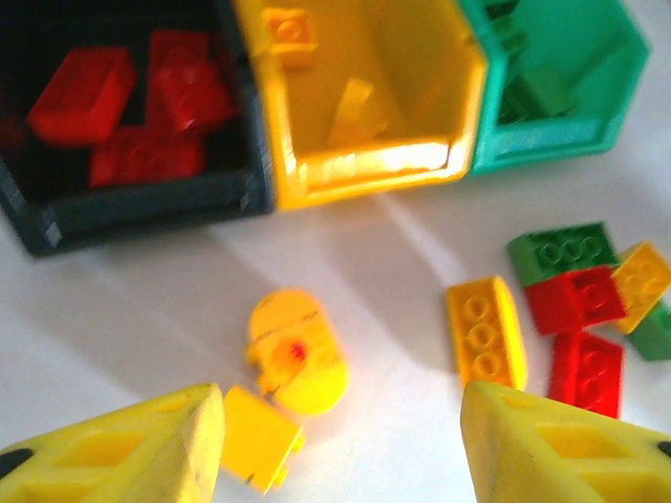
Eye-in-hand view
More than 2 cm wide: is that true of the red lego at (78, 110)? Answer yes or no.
Yes
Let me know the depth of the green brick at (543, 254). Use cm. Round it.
26 cm.
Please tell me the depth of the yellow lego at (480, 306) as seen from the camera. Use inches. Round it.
Around 9 in.
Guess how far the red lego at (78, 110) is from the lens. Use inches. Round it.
Roughly 8 in.
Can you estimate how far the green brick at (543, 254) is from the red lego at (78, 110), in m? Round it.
Roughly 0.28 m in a straight line.
